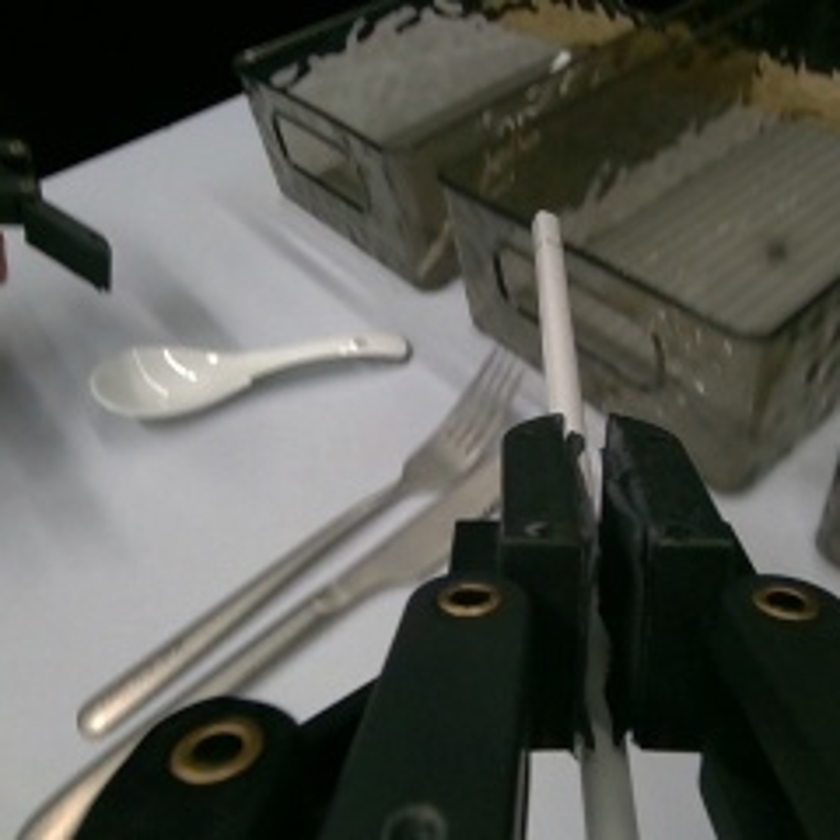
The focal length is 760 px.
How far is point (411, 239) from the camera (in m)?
0.349
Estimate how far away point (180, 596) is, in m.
0.270
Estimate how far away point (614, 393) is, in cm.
28.3
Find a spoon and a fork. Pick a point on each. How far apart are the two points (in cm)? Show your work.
Spoon: pixel (155, 383), depth ≈ 33.2 cm
Fork: pixel (474, 425), depth ≈ 30.2 cm
Offset across the image ≈ 14.2 cm
Depth offset = 33.2 - 30.2 = 3.0 cm
Distance = sqrt(offset across the image^2 + depth offset^2) = sqrt(14.2^2 + 3.0^2) = 14.5 cm
